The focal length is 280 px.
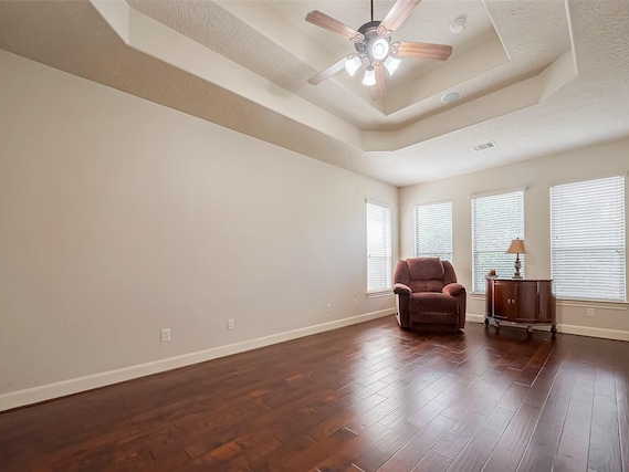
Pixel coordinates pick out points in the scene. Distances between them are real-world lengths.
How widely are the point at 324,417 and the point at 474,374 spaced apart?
1.63 meters

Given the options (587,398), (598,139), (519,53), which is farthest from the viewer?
(598,139)

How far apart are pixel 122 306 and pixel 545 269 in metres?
5.70

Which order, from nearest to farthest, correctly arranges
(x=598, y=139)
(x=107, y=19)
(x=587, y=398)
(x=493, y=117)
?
(x=107, y=19), (x=587, y=398), (x=493, y=117), (x=598, y=139)

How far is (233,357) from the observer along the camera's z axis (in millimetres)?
3202

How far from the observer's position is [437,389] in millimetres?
2398

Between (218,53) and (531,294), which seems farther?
(531,294)

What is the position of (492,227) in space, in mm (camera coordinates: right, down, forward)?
(3123, -154, 5068)

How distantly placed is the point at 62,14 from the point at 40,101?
782mm

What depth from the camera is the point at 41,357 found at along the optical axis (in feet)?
7.17

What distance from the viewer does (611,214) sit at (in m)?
4.00

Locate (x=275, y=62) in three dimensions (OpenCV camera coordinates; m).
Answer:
(-0.38, -1.67, 2.73)

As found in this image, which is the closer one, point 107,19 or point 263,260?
point 107,19

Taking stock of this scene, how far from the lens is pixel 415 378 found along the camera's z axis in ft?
8.60

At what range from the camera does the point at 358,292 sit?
5085 millimetres

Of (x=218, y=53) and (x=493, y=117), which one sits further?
(x=493, y=117)

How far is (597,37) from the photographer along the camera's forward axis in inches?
84.6

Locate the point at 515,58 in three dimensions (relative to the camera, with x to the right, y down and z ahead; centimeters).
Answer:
(190, -168, 273)

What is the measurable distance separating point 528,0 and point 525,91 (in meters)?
1.23

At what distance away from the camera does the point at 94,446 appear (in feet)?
5.43

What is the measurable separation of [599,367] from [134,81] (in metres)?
5.24

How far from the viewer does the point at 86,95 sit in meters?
2.46

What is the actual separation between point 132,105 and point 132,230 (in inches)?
47.7
